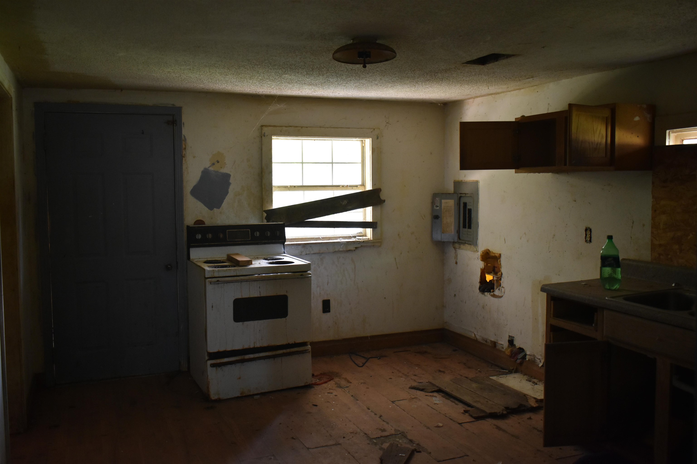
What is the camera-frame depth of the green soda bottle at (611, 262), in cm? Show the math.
Edge pixels: (610, 235), (610, 289)
Real size parallel to the image plane ≈ 31.3 cm
Apparent size = 289 − 235 = 54 px
Focal length ≈ 540 px
Distance from the camera = focal length × real size / apparent size = 540 × 31.3 / 54 = 313.0 cm
